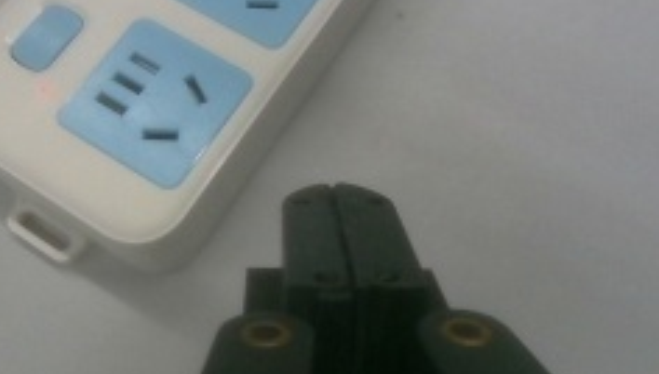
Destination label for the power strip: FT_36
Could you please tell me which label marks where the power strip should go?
The power strip should go to the place labelled FT_36.
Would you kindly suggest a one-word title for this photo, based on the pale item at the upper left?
Outlets
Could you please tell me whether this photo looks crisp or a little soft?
The photo looks a little soft and blurry.
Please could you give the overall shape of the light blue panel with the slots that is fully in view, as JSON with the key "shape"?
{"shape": "square"}
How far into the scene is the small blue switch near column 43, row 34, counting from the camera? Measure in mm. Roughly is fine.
141 millimetres.
